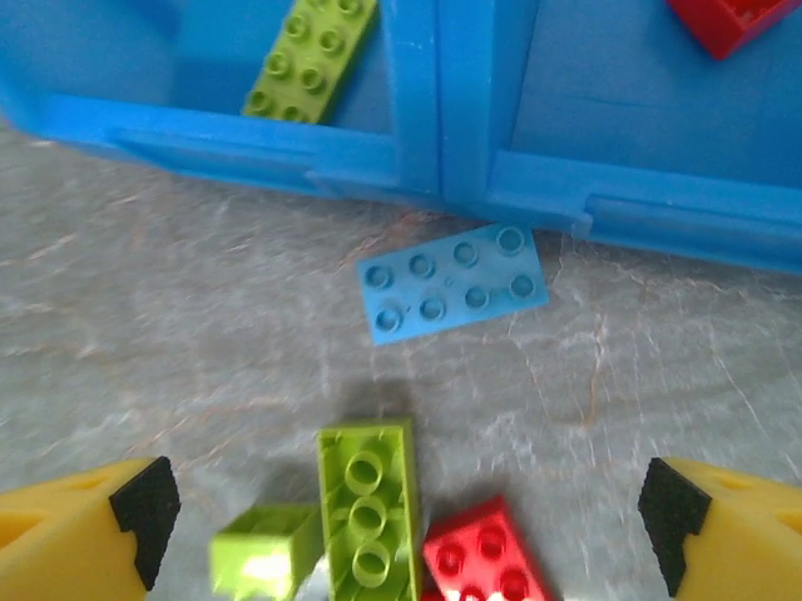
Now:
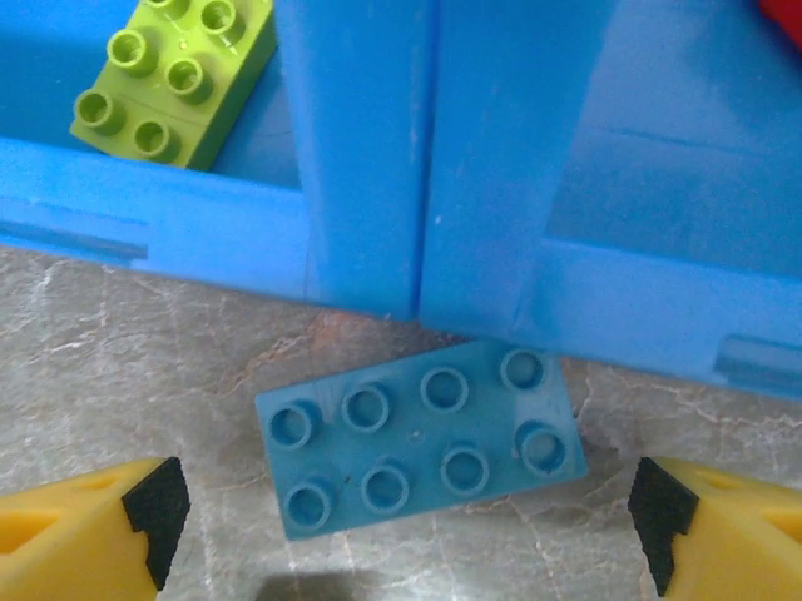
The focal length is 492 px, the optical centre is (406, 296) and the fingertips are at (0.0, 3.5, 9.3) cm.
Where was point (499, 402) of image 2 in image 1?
[496, 260]
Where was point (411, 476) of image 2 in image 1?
[445, 302]
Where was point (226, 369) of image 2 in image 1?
[334, 258]
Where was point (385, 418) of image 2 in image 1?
[430, 270]
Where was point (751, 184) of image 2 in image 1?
[668, 129]
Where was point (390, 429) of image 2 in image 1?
[433, 277]
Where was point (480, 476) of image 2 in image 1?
[484, 301]
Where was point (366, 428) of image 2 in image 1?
[420, 276]
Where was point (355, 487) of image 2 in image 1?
[413, 310]
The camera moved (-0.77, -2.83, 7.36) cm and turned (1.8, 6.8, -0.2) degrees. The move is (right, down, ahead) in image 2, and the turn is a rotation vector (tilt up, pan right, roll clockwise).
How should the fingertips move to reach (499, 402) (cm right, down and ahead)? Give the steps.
In image 1: (496, 260)
Lens distortion: small
Without the rotation = (496, 260) rotated by (-1.8, -6.8, 0.2) degrees = (437, 276)
Parallax in y = 276 - 402 = -126 px
Pixels from centre = 276 - 296 = -20 px
Depth = (focal length * move down - pixels from centre * move ahead) / parallax = (492 * (-2.83) - (-20) * 7.36) / (-126) = (-1392.36 - (-147.2)) / (-126) = -1245.16 / (-126) = 9.9 cm
Right of the camera = (x - centre x) * depth / focal length = (499 - 406) * 9.9 / 492 = 1.9 cm
Down from the camera = (y - centre y) * depth / focal length = (402 - 296) * 9.9 / 492 = 2.1 cm
From the fingertips = (right, down, depth) - fingertips = (1.9, 2.1, 9.9) - (0.0, 3.5, 9.3) = (1.9, -1.4, 0.6) cm
Is that point where the fingertips would close? maybe
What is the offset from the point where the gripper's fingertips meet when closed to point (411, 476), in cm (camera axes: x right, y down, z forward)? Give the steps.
In image 1: (445, 302)
Lens distortion: small
Without the rotation = (445, 302) rotated by (-1.8, -6.8, 0.2) degrees = (386, 317)
Parallax in y = 317 - 476 = -159 px
Pixels from centre = 317 - 296 = 21 px
Depth = (focal length * move down - pixels from centre * move ahead) / parallax = (492 * (-2.83) - 21 * 7.36) / (-159) = (-1392.36 - 154.56) / (-159) = -1546.92 / (-159) = 9.7 cm
Right of the camera = (x - centre x) * depth / focal length = (411 - 406) * 9.7 / 492 = 0.1 cm
Down from the camera = (y - centre y) * depth / focal length = (476 - 296) * 9.7 / 492 = 3.5 cm
From the fingertips = (right, down, depth) - fingertips = (0.1, 3.5, 9.7) - (0.0, 3.5, 9.3) = (0.1, 0.0, 0.4) cm
Is that point where the fingertips would close? yes
